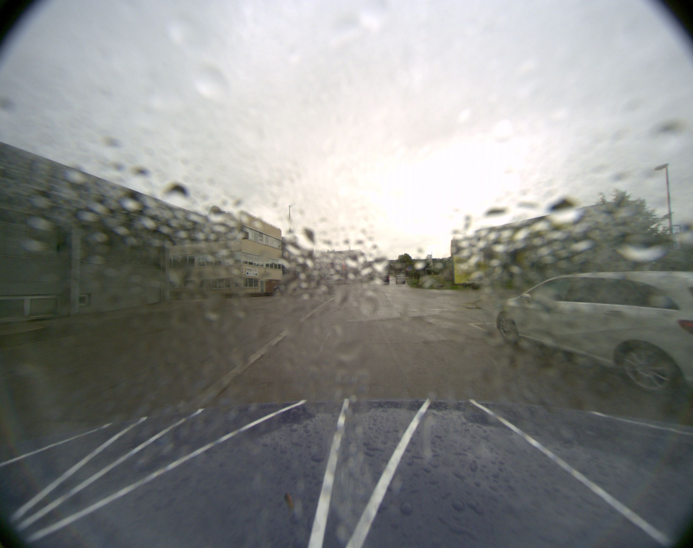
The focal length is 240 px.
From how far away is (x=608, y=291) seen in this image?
383 centimetres

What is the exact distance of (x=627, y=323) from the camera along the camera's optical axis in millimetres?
3296

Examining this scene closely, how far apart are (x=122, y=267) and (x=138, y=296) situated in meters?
1.85

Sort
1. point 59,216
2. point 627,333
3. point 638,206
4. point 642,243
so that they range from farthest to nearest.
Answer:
1. point 638,206
2. point 642,243
3. point 59,216
4. point 627,333

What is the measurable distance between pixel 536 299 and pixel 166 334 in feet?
32.3

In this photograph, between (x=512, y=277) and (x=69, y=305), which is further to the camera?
(x=512, y=277)

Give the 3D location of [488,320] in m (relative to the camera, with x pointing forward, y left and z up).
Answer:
(9.46, -5.46, -1.71)

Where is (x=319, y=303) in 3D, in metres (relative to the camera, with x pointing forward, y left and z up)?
(14.85, 1.72, -1.65)

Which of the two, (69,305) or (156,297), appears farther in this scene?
(156,297)

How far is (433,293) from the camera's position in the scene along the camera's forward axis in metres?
24.1

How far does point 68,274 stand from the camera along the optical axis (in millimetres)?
11360

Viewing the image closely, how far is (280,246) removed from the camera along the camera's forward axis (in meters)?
38.2

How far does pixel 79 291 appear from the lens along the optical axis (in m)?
11.6

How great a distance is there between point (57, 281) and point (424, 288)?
33.6 metres

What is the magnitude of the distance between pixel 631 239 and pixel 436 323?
12.4m

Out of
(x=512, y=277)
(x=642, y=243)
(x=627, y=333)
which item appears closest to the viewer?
(x=627, y=333)

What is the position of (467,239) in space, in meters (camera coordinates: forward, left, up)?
(40.77, -20.02, 6.17)

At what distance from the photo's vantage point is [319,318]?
31.9 feet

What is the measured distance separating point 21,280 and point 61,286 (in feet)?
4.09

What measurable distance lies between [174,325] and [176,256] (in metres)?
27.6

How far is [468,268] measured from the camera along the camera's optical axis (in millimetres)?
29254

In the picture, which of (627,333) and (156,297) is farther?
(156,297)

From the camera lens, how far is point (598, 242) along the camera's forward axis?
14.1 m
